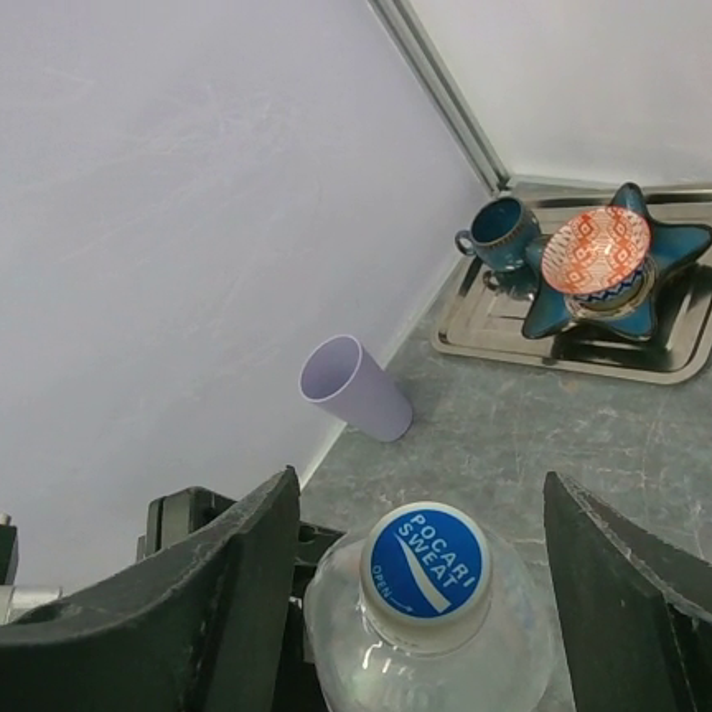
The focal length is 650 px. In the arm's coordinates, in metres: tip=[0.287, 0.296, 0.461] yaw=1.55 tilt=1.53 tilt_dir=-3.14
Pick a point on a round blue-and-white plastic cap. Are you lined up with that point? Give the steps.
Round blue-and-white plastic cap: at (424, 561)
Where the gripper would land if it went straight down: (506, 557)
Error right in the picture ≈ -0.003 m
Error up in the picture ≈ -0.015 m
Picture right, in the arm's axes = (cos(yaw), sin(yaw)) = (cos(1.55), sin(1.55)) = (0.021, 1.000)
Picture up, in the arm's axes = (-sin(yaw), cos(yaw)) = (-1.000, 0.021)
Move = error right · picture right + error up · picture up = -0.003 · (0.021, 1.000) + (-0.015) · (-1.000, 0.021) = (0.015, -0.003) m
Target = tip + move = (0.287, 0.296) + (0.015, -0.003) = (0.302, 0.293) m
Length of the move = √(0.015² + (-0.003)²) = 0.015 m
Lined up (within 0.02 m)? 0.015 < 0.02, so yes
